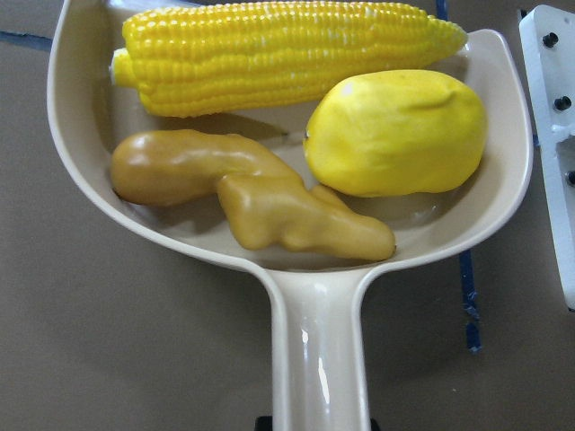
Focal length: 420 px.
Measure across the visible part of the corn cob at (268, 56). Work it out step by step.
Physical size ≈ 18.2 cm
Opposite edges: (111, 66), (462, 45)
Size in the image = sqrt((462 - 111)^2 + (66 - 45)^2) = 352 px
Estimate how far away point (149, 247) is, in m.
0.215
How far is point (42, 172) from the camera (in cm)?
20.9
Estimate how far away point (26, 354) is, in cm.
18.8
